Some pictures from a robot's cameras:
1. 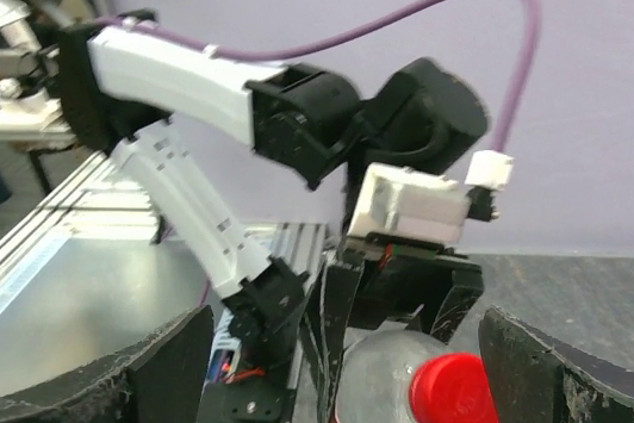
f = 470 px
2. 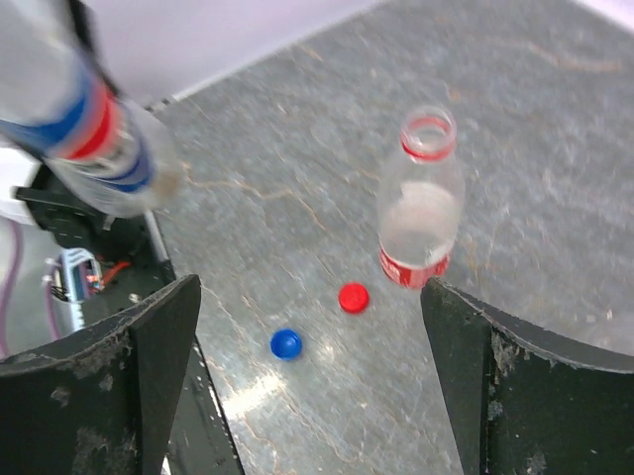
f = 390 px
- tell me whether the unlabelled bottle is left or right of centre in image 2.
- Right
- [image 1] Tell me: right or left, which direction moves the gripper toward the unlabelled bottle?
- Right
